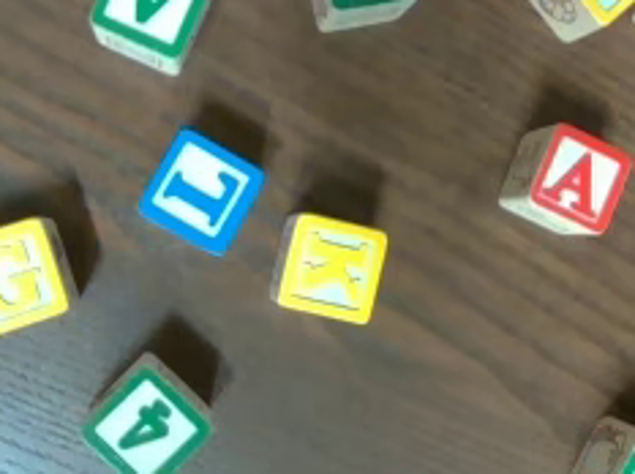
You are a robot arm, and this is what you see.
Q: If the robot grabbed the blue cube near 208,186 when it meant to grab the red-lettered wooden cube near 565,181, did it err to the left or right?
A: Left
Q: Imagine a barrier running down the right edge of the frame. Which would be nearer to it sideways, the yellow cube near 14,281 or the blue cube near 208,186?
A: The blue cube
Q: Cropping in from just one edge, from which edge, bottom or top, would the yellow cube near 14,281 survive longer than the blue cube near 208,186?
A: Top
Q: To crop this photo so the red-lettered wooden cube near 565,181 is cut out but the yellow cube near 14,281 stays in, which side should be trimmed: right or left?
A: Right
